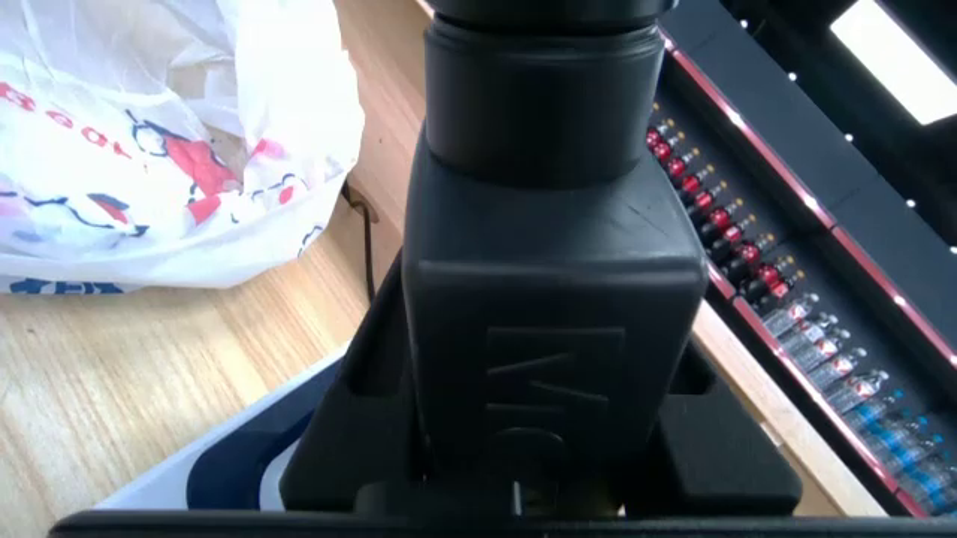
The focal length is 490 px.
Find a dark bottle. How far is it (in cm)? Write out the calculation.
Location: (745, 256)
Opposite edges: (730, 278), (762, 234)
Size in pixels = sqrt((762 - 730)^2 + (278 - 234)^2) = 54 px
Actual size ≈ 20.6 cm
Depth = focal length * actual size / size in pixels = 490 * 20.6 / 54 = 186.9 cm
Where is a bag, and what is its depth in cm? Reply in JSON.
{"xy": [181, 111], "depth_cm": 30.1}
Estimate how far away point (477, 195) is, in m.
0.07
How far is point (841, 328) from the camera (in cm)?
174.2
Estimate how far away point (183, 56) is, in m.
0.33
